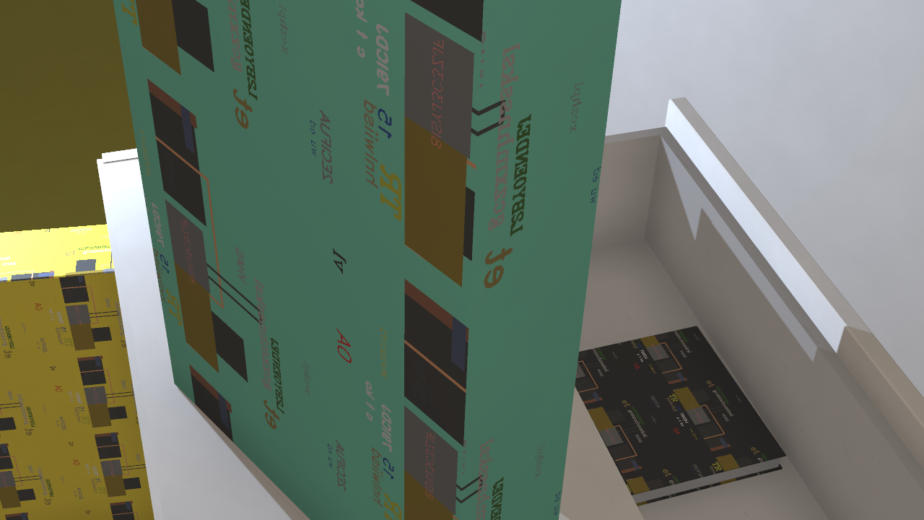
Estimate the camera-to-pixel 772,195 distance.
115.5 cm

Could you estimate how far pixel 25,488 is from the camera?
99.0 cm

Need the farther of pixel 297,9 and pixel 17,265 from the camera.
pixel 17,265

